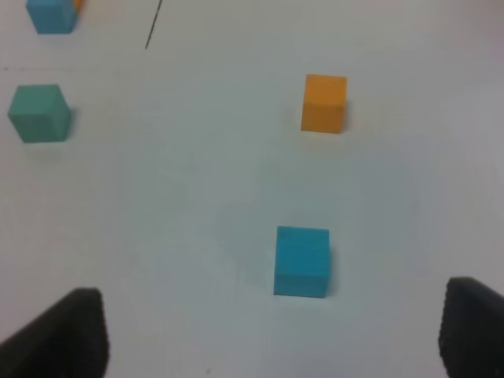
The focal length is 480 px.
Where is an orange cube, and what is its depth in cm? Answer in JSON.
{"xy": [324, 103], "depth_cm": 46.2}
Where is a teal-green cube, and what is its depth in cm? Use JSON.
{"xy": [40, 113], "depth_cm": 45.8}
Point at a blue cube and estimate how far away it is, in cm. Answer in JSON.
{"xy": [301, 261], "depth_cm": 36.1}
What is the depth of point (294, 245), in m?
0.367
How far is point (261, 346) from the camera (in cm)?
36.1
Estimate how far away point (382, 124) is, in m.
0.500
